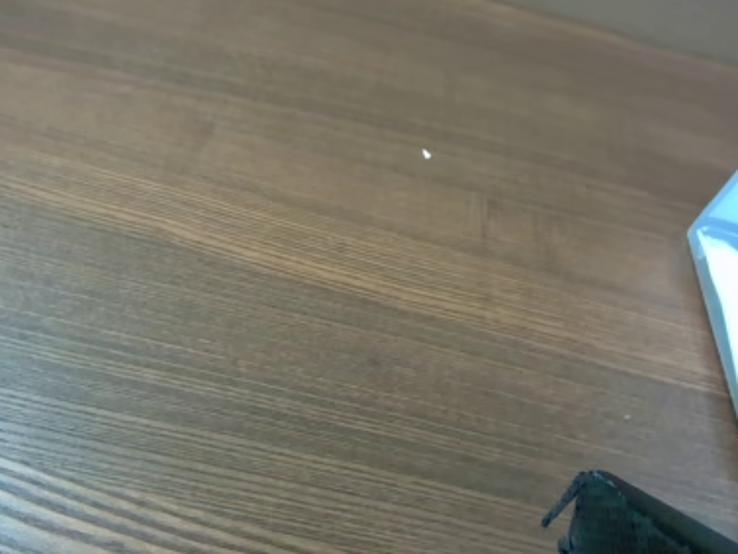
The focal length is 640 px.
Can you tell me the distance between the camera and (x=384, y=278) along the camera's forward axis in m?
0.32

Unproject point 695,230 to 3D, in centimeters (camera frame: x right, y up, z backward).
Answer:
(18.6, 2.7, -39.7)

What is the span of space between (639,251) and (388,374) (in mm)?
187

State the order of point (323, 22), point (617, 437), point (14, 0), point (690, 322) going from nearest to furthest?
point (617, 437), point (690, 322), point (14, 0), point (323, 22)

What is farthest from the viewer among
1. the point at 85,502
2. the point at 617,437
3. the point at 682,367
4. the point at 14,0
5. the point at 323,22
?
the point at 323,22

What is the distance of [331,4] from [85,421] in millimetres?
392

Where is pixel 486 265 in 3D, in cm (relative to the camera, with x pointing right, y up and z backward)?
(5.9, 0.6, -34.2)

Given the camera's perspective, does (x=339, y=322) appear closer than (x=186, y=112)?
Yes

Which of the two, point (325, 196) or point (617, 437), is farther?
point (325, 196)

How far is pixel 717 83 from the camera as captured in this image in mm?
569

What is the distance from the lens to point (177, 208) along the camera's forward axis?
0.31m

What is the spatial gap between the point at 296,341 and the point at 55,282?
0.11 metres

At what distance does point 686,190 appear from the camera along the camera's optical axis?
0.44 metres

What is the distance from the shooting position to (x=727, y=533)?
27.3 cm

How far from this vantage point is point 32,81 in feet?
1.13

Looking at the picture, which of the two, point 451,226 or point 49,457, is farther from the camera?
point 451,226

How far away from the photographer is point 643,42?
59.1cm

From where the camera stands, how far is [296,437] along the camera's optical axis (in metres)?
0.24

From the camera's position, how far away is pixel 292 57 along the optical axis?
0.43m

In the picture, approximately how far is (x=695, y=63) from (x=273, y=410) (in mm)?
518

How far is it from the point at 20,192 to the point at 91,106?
8.0 centimetres

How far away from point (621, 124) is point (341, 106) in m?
0.21

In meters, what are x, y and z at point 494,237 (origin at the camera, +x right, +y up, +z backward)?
(0.066, 0.021, -0.358)
